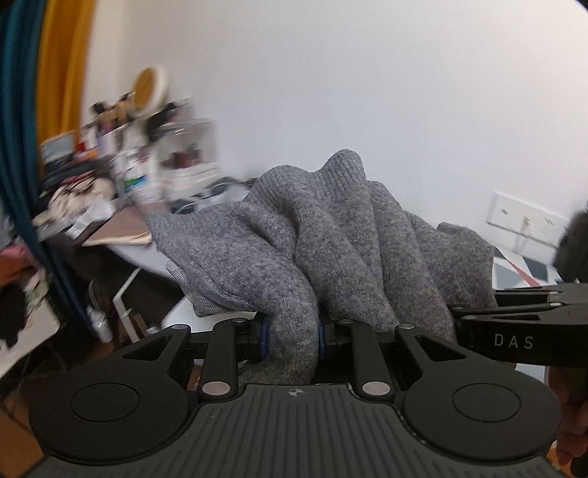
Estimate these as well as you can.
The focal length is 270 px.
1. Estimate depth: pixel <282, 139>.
Around 78.9 cm.
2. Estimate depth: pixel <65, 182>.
Around 73.4 cm.
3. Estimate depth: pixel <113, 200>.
Around 73.8 cm.
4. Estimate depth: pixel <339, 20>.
Around 55.3 cm.
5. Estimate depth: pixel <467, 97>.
Around 52.0 cm.
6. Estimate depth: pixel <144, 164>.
Around 80.3 cm.
